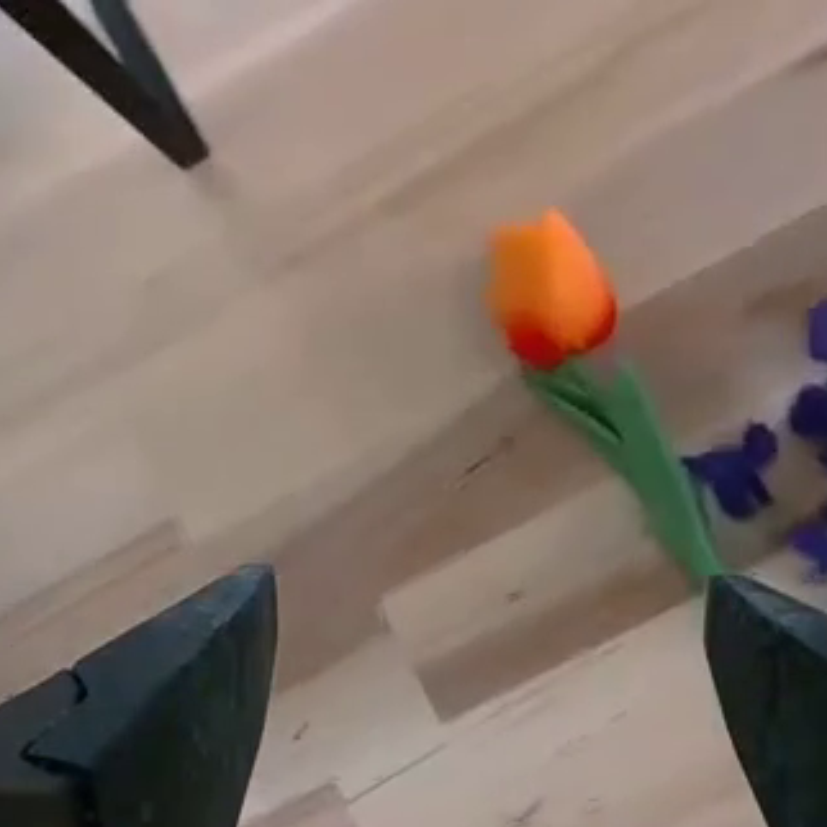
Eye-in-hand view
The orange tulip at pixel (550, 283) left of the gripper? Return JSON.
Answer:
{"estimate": false}
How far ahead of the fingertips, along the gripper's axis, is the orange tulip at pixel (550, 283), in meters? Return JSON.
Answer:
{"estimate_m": 0.141}
